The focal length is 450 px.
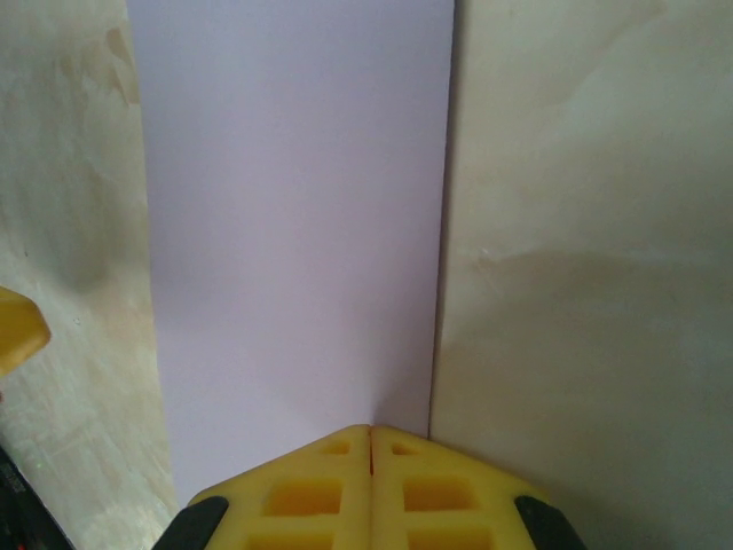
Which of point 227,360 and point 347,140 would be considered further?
point 227,360

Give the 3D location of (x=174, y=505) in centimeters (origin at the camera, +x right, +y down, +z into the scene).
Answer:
(-7.3, 8.6, 17.0)

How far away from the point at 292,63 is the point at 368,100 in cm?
2.0

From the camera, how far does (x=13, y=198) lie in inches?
8.42

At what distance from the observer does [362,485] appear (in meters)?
0.067

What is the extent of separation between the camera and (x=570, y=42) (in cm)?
5.7

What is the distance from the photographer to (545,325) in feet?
0.218

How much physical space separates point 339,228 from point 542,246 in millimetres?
39

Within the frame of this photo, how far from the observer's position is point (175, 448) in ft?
0.518

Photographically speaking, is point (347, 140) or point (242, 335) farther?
point (242, 335)

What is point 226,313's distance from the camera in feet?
0.391

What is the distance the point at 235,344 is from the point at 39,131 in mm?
133

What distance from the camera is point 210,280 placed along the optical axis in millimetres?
121

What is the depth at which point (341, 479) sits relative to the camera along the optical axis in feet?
0.227

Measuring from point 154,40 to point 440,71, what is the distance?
0.085 m

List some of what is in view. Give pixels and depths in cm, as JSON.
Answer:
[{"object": "paper", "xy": [299, 229], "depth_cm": 9.5}]

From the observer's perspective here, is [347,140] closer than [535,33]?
No

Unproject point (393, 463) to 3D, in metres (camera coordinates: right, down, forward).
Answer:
(0.004, 0.030, 0.074)
